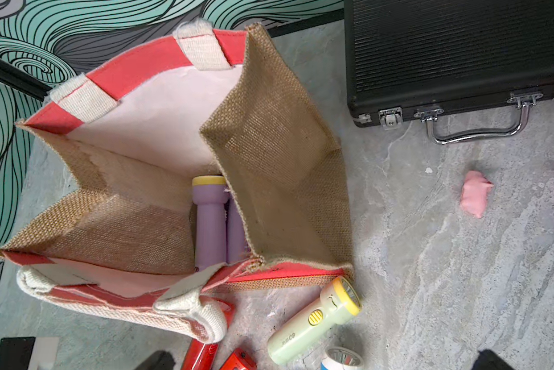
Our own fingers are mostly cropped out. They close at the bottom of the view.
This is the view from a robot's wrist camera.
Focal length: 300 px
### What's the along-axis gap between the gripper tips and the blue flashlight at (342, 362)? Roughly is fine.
15 cm

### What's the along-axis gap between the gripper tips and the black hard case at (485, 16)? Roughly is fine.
34 cm

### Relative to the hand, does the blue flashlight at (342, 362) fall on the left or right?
Right

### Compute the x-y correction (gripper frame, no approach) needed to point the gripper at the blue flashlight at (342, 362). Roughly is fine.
Right by 3 cm; down by 21 cm

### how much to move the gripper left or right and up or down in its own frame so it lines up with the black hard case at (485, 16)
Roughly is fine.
Right by 20 cm; up by 11 cm

